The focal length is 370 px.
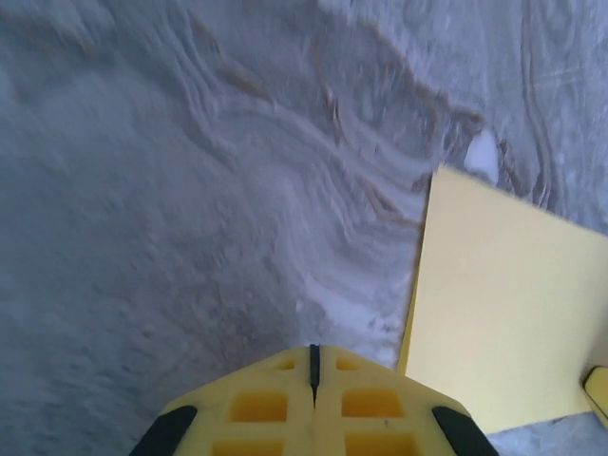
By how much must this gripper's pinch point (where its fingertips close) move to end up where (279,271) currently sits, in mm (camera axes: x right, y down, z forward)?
(-9, -24, 3)

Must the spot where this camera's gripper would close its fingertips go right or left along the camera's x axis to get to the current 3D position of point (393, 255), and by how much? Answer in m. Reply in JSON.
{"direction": "right", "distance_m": 0.025}

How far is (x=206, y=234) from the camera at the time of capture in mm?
85

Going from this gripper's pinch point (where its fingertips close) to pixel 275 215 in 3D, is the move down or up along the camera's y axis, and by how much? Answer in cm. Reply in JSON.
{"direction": "up", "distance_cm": 3.8}

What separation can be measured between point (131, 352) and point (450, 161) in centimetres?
11.0

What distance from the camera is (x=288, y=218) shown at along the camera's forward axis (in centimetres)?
9.5

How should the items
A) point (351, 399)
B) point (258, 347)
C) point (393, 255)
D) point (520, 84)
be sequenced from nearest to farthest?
point (351, 399) → point (258, 347) → point (393, 255) → point (520, 84)

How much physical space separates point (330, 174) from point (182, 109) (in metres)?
0.041

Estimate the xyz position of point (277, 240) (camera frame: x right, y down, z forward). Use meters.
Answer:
(-0.008, 0.003, 0.095)

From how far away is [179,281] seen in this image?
3.25 inches

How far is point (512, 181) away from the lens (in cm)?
14.7

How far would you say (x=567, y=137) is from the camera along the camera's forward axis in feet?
0.549

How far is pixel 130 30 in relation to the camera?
0.073m

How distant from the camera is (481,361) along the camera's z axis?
14.6cm

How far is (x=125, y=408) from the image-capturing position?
0.079 meters

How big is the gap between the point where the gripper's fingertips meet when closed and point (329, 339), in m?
0.014

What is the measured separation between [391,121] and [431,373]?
0.088 meters

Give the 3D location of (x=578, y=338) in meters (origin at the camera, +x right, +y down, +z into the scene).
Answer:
(0.139, 0.057, 0.190)

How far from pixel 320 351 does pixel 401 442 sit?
0.030 meters

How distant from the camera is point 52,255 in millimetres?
70

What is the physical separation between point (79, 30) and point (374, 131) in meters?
0.074

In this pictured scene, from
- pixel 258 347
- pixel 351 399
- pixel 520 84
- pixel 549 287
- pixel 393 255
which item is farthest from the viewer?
pixel 549 287

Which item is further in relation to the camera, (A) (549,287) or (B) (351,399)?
(A) (549,287)

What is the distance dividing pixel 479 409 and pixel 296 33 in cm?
15.2

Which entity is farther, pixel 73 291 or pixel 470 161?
pixel 470 161

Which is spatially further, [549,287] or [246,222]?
[549,287]

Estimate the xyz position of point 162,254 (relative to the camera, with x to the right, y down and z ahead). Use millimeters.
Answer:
(-31, 6, 80)
